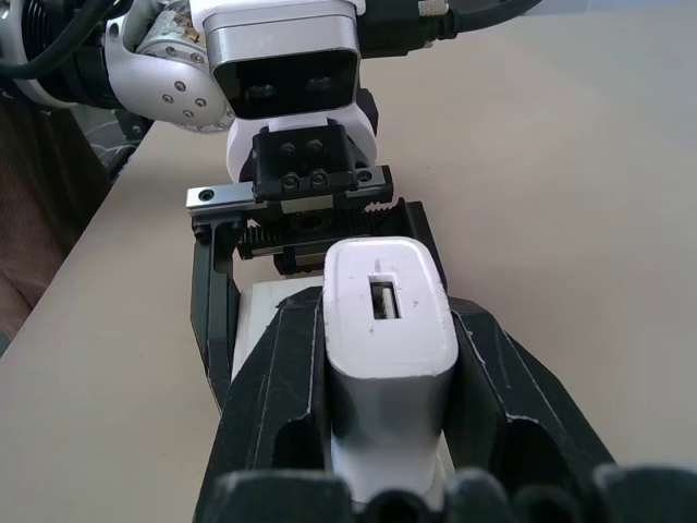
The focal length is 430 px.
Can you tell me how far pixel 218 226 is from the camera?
0.147 metres

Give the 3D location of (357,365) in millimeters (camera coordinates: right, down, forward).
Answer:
(2, 17, 69)

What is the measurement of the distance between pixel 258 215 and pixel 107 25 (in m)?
0.142

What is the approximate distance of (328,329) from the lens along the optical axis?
0.244 ft

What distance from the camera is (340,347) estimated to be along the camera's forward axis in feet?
0.235

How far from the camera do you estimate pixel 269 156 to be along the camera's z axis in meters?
0.144

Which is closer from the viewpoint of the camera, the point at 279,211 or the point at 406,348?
the point at 406,348

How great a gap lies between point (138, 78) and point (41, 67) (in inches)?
1.61

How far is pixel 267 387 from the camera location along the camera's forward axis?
62 mm

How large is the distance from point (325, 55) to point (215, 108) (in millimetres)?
134

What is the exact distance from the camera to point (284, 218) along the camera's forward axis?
0.533 feet

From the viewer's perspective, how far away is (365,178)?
15.6 centimetres

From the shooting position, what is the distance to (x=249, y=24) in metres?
0.109

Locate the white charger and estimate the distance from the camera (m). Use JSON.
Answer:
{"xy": [387, 317], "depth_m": 0.078}

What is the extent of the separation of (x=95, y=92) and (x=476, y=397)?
24.7cm

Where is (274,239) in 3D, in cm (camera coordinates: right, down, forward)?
(-2.6, -0.8, 16.7)

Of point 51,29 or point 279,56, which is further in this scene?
point 51,29

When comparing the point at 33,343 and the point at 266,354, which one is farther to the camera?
the point at 33,343
